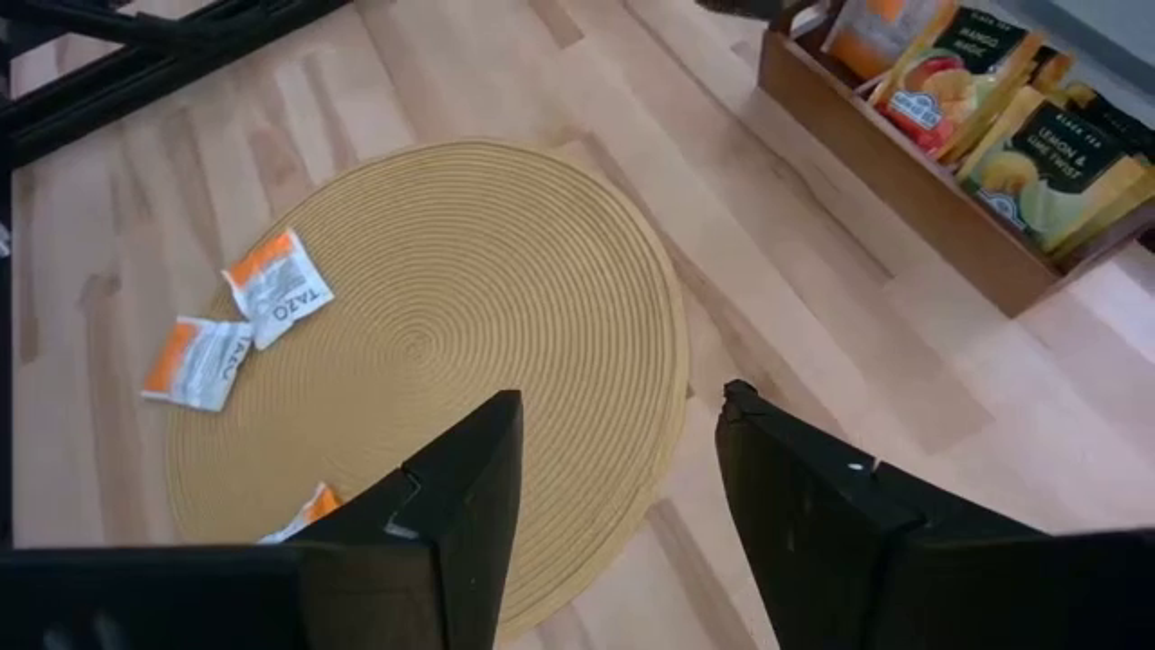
| the orange-and-white square tea sachet at 282,291 physical width (meters) | 0.063 |
